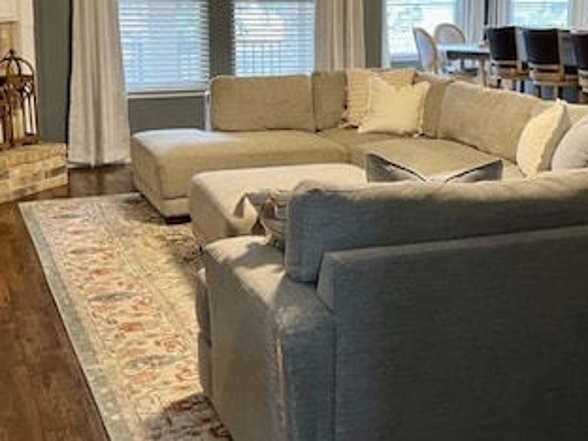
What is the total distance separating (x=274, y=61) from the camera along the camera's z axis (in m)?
7.87

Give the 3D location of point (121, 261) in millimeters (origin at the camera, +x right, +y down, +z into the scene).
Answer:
(-865, 197, 4541)

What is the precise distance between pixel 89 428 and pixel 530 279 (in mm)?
1495

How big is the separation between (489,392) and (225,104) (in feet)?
12.3

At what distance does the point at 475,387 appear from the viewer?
89.4 inches

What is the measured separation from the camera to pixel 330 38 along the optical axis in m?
7.77

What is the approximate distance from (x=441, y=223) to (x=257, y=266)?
1.73 ft

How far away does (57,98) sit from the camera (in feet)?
23.5

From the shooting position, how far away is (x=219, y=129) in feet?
18.8

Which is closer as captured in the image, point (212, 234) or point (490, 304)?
point (490, 304)

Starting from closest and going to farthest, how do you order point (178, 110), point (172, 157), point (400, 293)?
1. point (400, 293)
2. point (172, 157)
3. point (178, 110)

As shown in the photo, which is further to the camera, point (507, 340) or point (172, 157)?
point (172, 157)

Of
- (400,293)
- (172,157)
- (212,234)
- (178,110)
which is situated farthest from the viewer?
(178,110)

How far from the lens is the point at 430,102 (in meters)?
5.53

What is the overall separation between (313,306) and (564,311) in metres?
0.68

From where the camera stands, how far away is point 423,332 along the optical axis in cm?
217

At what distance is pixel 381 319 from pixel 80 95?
18.0ft

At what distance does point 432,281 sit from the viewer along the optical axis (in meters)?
2.15

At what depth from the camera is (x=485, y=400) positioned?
2.29m

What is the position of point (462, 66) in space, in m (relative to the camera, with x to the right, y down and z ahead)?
(1.78, -1.62, 9.06)

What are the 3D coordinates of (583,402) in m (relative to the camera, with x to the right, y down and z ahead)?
(0.79, 0.50, 2.41)

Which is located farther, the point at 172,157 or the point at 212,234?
the point at 172,157

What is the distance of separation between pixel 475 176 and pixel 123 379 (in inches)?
58.2
